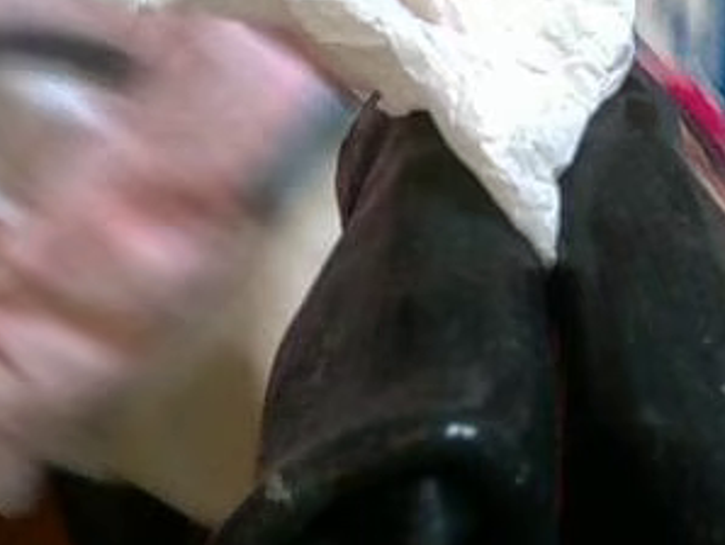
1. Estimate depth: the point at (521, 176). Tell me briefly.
6.2 cm from the camera.
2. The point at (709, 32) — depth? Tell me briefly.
It's roughly 19.1 cm from the lens.
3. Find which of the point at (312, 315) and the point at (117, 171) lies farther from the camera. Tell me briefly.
The point at (117, 171) is the more distant one.
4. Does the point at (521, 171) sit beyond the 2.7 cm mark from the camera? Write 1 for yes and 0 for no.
1
